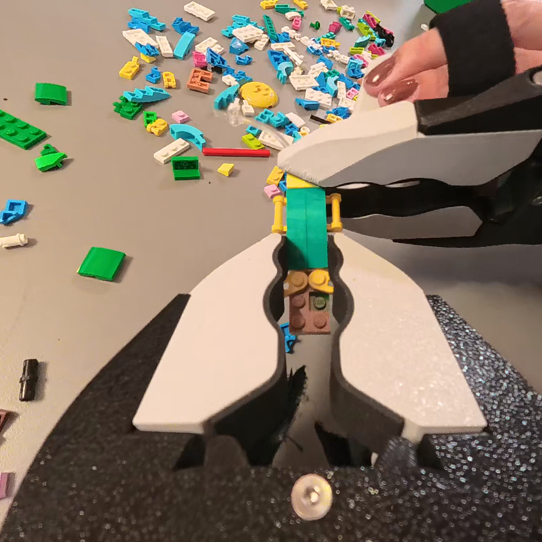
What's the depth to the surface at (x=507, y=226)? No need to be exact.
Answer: 14 centimetres
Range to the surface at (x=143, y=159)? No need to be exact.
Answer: 23 centimetres
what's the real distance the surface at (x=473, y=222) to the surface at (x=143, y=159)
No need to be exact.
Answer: 20 centimetres
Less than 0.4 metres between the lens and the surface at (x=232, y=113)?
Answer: yep
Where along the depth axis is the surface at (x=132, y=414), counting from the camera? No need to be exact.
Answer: 7 centimetres
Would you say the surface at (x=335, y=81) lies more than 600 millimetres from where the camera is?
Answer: nope
